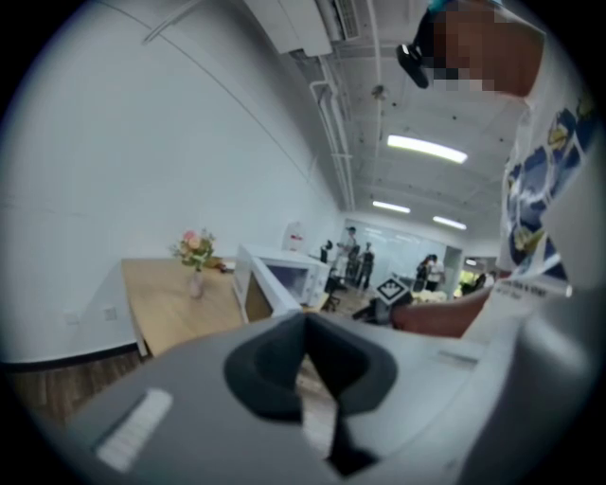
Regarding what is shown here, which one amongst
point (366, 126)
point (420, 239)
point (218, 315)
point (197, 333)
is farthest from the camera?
point (420, 239)

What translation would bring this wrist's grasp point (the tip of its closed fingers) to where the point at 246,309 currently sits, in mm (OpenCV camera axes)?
(-216, 186, 357)

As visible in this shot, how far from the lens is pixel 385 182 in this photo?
162.86 inches

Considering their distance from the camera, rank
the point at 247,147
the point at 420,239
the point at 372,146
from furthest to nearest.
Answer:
1. the point at 420,239
2. the point at 372,146
3. the point at 247,147

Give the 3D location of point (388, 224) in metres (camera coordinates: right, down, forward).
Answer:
(3.059, -0.655, 4.744)

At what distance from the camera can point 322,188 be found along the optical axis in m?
3.160

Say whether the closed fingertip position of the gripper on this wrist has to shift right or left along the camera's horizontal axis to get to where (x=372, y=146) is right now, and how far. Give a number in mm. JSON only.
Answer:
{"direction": "right", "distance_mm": 1604}

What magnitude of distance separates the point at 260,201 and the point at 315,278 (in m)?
1.182

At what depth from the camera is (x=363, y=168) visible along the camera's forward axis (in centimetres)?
380.6

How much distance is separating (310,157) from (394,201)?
12.706 ft

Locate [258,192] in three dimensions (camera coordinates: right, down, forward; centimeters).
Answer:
(-50.1, -55.3, 148.4)

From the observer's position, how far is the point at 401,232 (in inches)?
178.90

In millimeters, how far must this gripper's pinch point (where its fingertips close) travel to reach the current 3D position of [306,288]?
668

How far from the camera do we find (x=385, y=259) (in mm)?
4666

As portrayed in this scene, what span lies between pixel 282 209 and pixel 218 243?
105.6 cm

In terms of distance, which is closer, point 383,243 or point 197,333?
point 197,333

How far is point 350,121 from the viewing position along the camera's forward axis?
1892mm

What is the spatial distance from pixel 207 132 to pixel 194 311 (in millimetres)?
1168

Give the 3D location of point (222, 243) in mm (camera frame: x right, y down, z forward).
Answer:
(-766, 9, 1219)

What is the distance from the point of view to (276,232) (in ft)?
6.559

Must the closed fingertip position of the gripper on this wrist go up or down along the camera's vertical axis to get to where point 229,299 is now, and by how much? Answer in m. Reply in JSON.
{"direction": "down", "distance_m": 0.217}

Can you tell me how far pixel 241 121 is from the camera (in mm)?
983

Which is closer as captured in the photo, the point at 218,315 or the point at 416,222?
the point at 218,315

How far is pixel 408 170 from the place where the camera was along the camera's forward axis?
10.142 feet

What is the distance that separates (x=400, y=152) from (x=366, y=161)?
38.43 inches

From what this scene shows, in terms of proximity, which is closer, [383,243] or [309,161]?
[309,161]

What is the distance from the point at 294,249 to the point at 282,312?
6.377 ft
